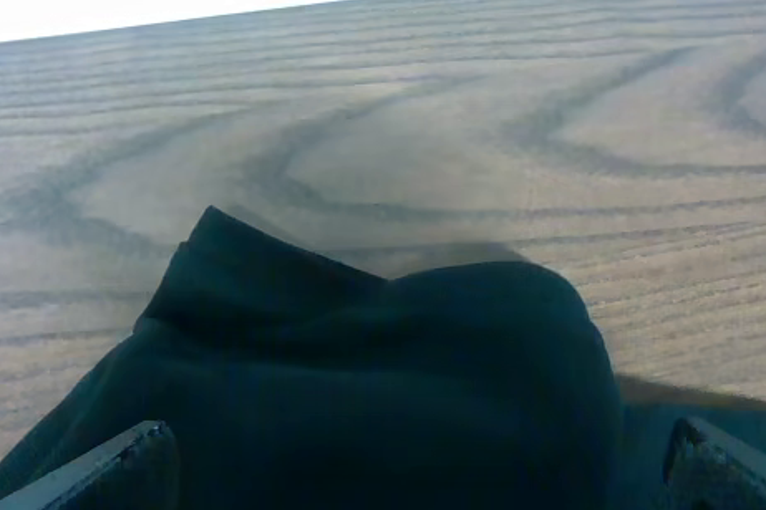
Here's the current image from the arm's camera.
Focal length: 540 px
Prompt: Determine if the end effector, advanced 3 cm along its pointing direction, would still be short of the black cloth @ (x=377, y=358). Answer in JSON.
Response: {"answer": true}

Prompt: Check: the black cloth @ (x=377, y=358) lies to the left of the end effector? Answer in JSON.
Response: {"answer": true}

